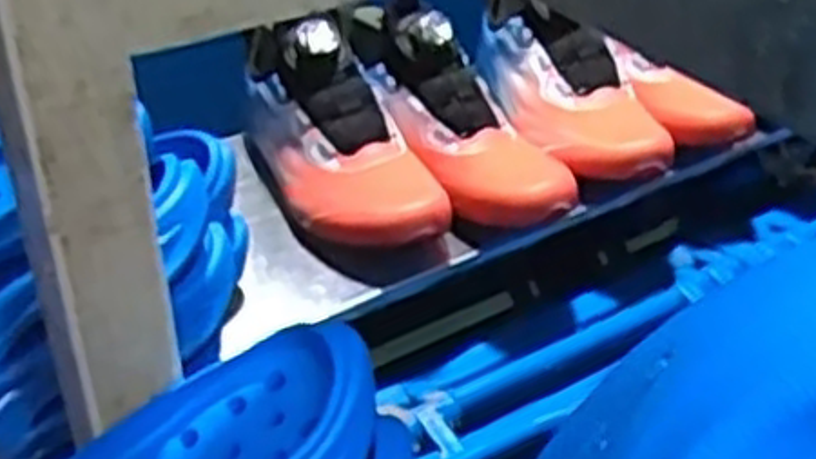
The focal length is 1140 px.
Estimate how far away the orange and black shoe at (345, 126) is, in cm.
76.4
